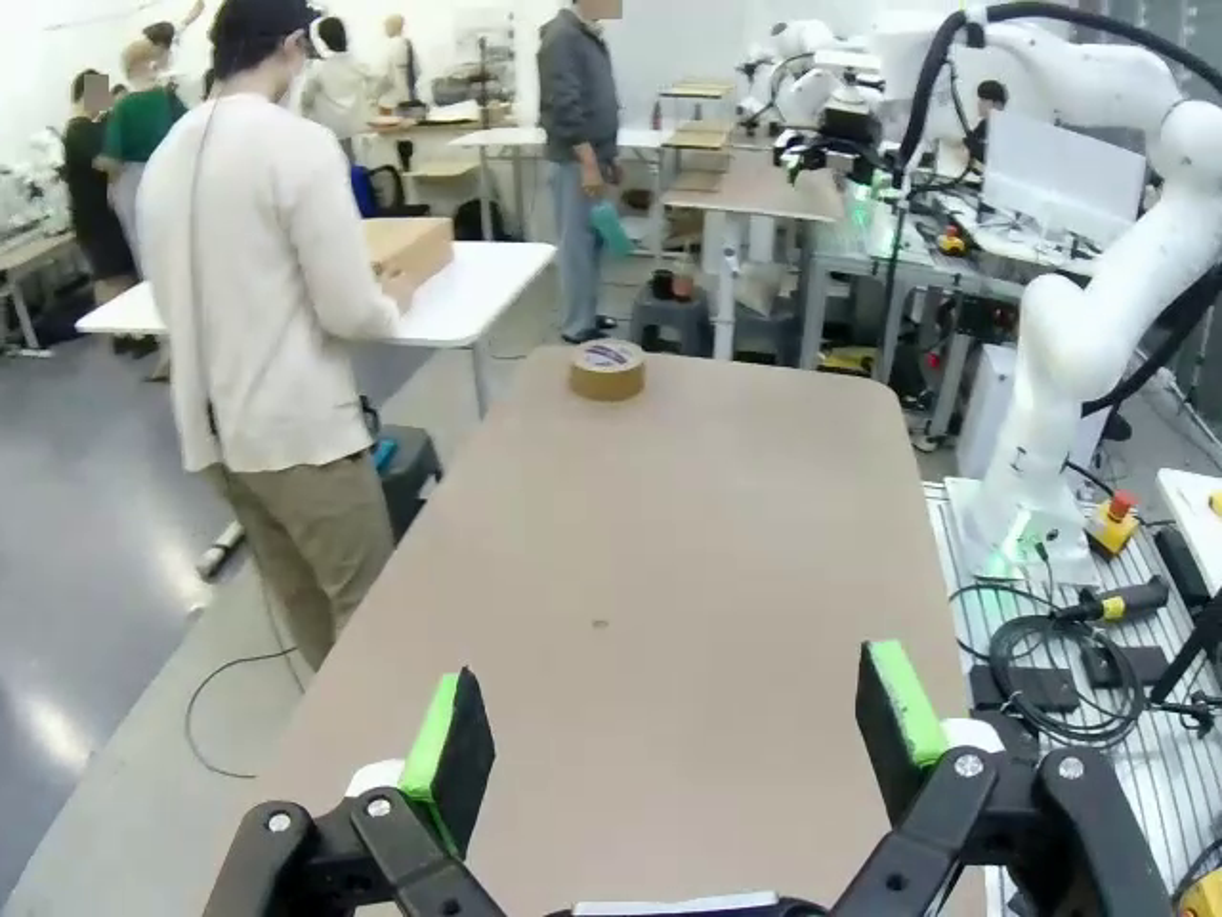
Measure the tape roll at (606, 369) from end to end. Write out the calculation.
True size ≈ 10.7 cm
Endpoints: (569, 369), (644, 369)
Apparent size = 644 − 569 = 75 px
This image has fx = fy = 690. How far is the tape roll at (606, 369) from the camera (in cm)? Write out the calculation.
Depth = focal length × true size ÷ apparent size = 690 × 10.7 ÷ 75 = 98.4 cm
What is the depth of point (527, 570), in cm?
70.8
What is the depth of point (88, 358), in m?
3.29
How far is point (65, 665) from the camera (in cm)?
156.0
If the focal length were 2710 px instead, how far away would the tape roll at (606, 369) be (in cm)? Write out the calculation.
Depth = focal length × true size ÷ apparent size = 2710 × 10.7 ÷ 75 = 386.6 cm
